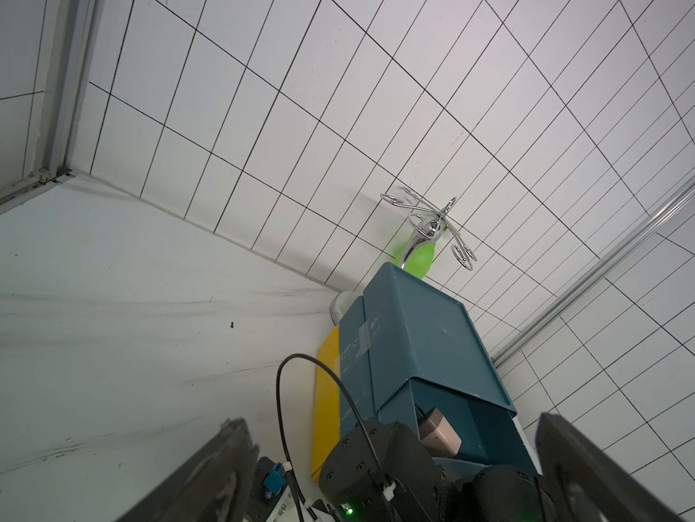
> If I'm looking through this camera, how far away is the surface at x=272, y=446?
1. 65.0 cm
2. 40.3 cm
2. 40.3 cm
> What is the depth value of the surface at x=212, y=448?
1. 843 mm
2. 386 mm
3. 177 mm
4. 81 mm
4. 81 mm
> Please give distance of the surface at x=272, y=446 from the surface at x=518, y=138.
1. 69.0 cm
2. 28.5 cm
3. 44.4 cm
1. 69.0 cm
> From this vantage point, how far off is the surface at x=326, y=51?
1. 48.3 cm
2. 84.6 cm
1. 48.3 cm
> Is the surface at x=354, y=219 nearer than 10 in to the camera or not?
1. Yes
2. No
2. No
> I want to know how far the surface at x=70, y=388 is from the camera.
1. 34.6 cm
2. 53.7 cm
1. 34.6 cm
